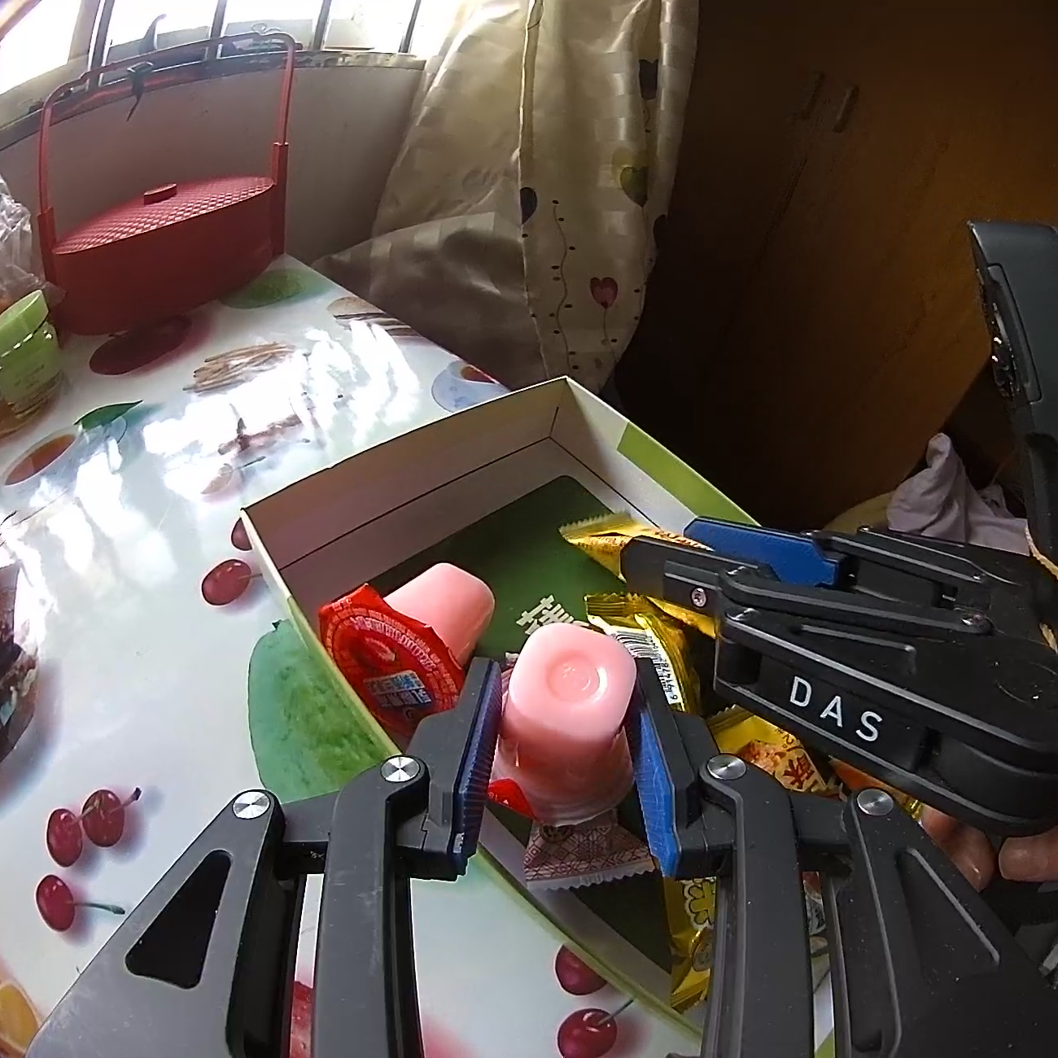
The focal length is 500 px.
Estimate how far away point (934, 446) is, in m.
0.642
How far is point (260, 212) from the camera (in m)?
0.279
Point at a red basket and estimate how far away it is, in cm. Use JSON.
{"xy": [174, 247], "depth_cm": 22.3}
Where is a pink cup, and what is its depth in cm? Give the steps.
Position in the image: (562, 744)
Endpoints: (501, 721), (622, 726)
Size in pixels = √((622 − 501)² + (726 − 721)²) = 121 px
Real size ≈ 2.4 cm
Distance = focal length × real size / size in pixels = 500 × 2.4 / 121 = 9.9 cm
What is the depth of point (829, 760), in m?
0.138
